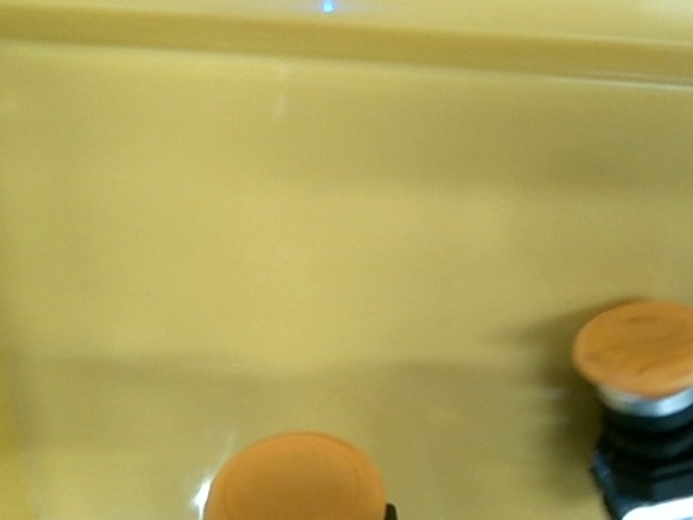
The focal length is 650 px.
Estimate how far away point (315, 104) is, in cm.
17.2
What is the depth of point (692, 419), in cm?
18.7
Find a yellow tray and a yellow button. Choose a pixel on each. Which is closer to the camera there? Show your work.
Yellow tray: pixel (165, 205), depth ≈ 18.4 cm
Yellow button: pixel (295, 510), depth ≈ 13.4 cm
Depths: 13.4 < 18.4
Closer to the camera: yellow button
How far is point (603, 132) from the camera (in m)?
0.176
